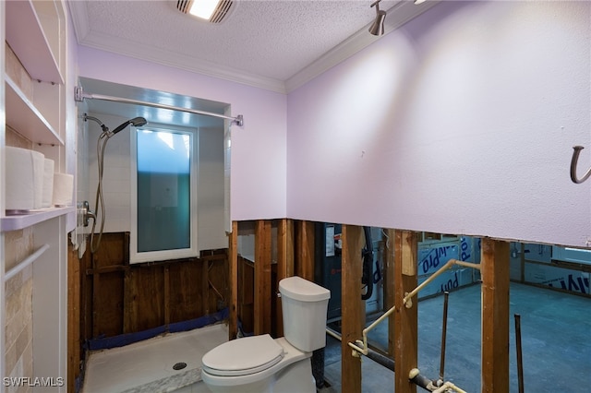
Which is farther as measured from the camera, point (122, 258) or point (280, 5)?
point (122, 258)

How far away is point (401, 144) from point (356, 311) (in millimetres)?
1140

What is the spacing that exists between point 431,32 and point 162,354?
3.13 metres

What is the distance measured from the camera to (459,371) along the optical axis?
249 centimetres

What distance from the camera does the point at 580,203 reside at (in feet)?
3.02

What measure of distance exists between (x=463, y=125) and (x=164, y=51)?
1892mm

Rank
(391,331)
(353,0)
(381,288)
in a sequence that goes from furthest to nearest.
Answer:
1. (381,288)
2. (391,331)
3. (353,0)

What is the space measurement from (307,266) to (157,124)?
2.14m

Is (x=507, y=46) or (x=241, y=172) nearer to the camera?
(x=507, y=46)

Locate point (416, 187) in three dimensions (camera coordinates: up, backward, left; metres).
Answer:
(0.04, -1.41, -0.62)

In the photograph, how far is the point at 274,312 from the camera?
2490mm

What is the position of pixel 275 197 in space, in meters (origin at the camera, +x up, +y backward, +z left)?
(-0.01, -2.40, 0.17)

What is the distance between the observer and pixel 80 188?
1.91 metres

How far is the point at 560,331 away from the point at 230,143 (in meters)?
4.27

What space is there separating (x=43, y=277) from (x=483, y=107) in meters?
1.90

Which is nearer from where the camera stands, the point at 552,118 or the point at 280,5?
the point at 552,118

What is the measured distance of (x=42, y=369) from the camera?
42.3 inches

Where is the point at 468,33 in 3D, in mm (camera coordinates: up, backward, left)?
(711, -1208, -755)

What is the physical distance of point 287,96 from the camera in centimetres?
246

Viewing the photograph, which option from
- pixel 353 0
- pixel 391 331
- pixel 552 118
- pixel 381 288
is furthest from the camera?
pixel 381 288

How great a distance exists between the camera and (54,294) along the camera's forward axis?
3.59ft

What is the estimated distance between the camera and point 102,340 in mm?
2547

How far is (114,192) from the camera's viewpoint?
107 inches
